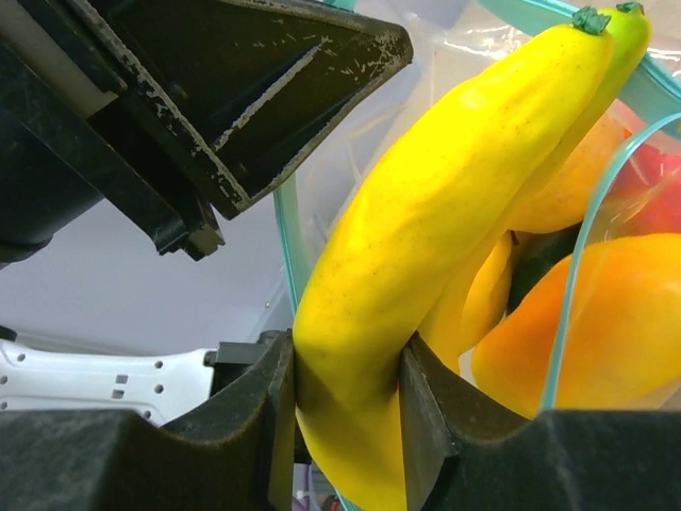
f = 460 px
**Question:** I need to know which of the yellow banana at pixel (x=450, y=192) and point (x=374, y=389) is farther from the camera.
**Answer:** Point (x=374, y=389) is the farther one.

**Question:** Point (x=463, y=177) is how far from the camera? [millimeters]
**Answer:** Estimated at 98 millimeters.

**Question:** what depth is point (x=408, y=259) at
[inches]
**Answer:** Somewhere near 4.1 inches.

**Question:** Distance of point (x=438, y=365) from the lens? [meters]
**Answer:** 0.106 meters, roughly.

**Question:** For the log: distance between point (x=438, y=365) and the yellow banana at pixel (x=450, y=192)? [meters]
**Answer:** About 0.040 meters, straight-line.

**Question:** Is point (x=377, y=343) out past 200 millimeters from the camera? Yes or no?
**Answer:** No.

